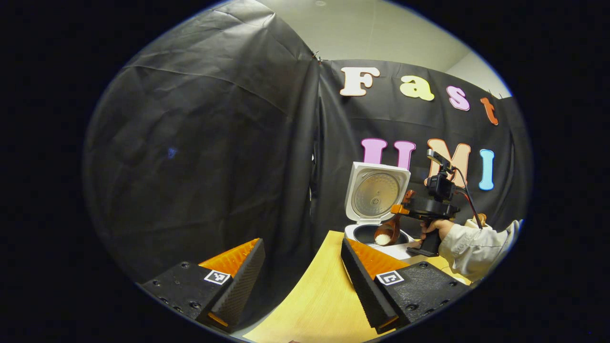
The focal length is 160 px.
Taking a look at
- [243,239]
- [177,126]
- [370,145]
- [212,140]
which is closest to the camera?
[177,126]

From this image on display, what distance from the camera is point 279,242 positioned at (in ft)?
2.366

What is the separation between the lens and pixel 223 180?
339 millimetres

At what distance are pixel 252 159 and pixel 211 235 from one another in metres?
0.274

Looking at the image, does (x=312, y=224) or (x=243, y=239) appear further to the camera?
(x=312, y=224)

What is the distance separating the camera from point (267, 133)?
19.17 inches

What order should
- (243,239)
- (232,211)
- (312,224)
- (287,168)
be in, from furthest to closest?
(312,224)
(287,168)
(243,239)
(232,211)

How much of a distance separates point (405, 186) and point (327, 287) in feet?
1.562

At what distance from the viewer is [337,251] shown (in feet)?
1.814

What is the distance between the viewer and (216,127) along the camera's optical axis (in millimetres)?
286

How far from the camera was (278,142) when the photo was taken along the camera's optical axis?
0.568 meters

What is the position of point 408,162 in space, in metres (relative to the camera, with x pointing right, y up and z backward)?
(0.597, 0.072, -0.724)

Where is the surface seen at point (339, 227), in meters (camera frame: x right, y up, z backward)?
(0.225, -0.390, -0.901)

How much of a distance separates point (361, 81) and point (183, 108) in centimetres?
104.1

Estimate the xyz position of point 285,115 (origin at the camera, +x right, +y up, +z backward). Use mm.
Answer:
(-76, 274, -581)

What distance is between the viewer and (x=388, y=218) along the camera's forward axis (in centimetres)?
52.2

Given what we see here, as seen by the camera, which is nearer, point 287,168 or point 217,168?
point 217,168

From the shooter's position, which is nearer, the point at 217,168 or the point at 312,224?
the point at 217,168

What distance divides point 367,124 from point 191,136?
0.892m

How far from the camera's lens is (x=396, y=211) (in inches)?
10.85

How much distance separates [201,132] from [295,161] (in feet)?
1.741

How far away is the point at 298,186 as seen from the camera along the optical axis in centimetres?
78.4

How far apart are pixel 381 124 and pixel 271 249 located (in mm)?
983
